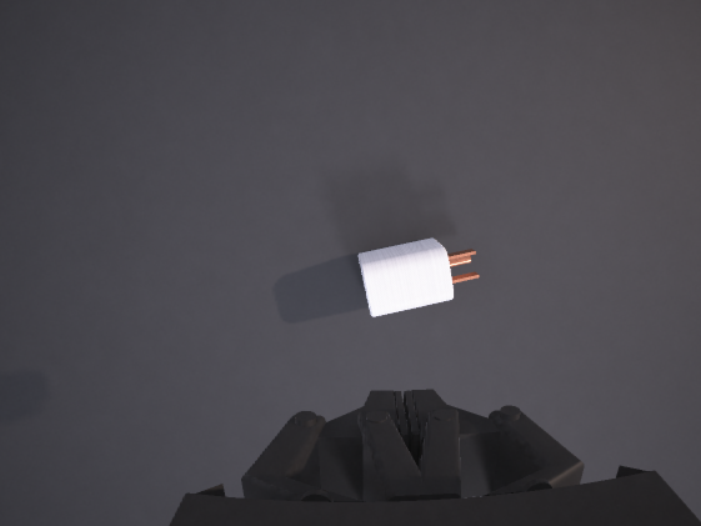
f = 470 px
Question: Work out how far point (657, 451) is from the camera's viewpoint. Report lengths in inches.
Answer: 11.9 inches.

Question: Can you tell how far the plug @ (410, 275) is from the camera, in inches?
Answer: 8.7 inches.

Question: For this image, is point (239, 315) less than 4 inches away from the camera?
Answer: No.

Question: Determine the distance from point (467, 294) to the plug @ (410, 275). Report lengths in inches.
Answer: 2.3 inches.

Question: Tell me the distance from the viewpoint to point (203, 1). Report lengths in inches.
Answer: 8.7 inches.

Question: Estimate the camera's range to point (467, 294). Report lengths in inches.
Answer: 10.4 inches.

